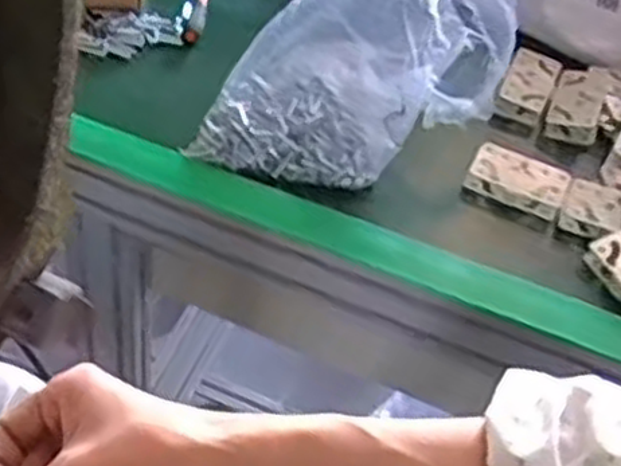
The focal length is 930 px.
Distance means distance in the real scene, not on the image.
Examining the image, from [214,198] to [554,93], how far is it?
339 millimetres

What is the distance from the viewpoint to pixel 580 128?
0.893 meters

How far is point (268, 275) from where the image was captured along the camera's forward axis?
83.8 centimetres

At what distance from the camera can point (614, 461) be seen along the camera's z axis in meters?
0.389

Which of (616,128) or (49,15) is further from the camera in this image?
(616,128)

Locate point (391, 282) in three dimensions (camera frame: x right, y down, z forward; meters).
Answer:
(0.063, 0.040, 0.773)

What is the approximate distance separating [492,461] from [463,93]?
46.1 centimetres

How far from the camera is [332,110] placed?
2.745 feet

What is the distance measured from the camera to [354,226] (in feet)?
2.570

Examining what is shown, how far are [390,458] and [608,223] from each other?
0.472 metres

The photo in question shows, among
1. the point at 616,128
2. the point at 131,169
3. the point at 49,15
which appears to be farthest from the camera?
the point at 616,128

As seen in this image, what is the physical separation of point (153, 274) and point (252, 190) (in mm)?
202

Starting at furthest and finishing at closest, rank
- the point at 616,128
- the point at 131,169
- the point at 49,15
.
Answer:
the point at 616,128, the point at 131,169, the point at 49,15

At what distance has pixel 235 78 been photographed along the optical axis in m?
0.845

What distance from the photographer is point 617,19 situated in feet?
3.075

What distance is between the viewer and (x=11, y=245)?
277mm

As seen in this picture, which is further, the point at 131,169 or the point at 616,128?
the point at 616,128

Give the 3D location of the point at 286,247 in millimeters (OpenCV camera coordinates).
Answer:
(-21, 12, 790)

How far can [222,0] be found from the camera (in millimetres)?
950

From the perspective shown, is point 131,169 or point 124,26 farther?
point 124,26

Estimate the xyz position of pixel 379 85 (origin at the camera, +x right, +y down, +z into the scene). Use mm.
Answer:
(58, -128, 822)

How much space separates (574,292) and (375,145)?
198 millimetres

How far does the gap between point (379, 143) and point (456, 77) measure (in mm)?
81
